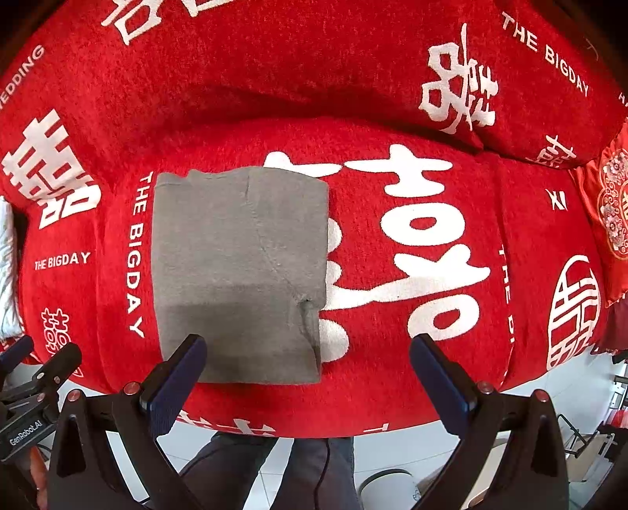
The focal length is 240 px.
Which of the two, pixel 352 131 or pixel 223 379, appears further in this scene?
pixel 352 131

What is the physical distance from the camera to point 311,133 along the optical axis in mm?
382

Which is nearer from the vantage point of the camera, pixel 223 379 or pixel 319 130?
pixel 223 379

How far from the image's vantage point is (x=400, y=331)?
31.5 cm

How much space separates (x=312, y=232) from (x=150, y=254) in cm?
27.6

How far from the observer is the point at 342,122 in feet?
1.24

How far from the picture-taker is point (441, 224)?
1.117 ft

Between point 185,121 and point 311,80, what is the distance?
223mm

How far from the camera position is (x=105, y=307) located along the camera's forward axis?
0.34 metres

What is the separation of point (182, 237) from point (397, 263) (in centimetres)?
30.2

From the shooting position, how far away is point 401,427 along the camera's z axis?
12.17 inches

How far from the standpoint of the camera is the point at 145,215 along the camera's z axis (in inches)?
14.37

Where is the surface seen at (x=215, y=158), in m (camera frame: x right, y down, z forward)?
(-0.165, -0.185, 0.384)

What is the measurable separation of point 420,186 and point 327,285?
0.22 meters

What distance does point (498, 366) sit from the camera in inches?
11.99

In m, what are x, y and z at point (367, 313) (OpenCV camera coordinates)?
(0.082, 0.069, 0.319)

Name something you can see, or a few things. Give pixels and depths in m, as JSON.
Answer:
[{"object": "garment", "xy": [240, 271], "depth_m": 0.290}]
